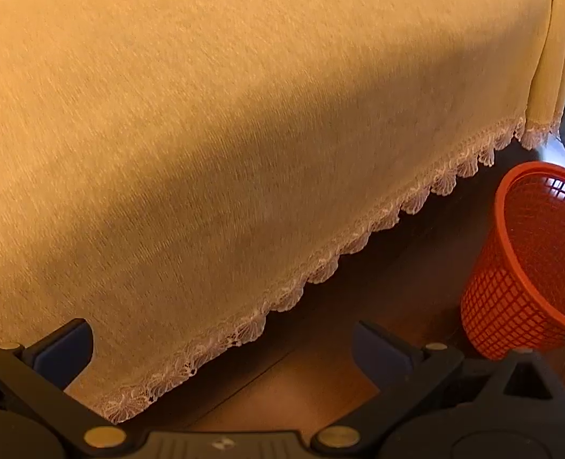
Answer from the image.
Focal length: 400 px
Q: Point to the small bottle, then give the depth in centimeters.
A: small bottle not found
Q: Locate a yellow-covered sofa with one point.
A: (178, 99)
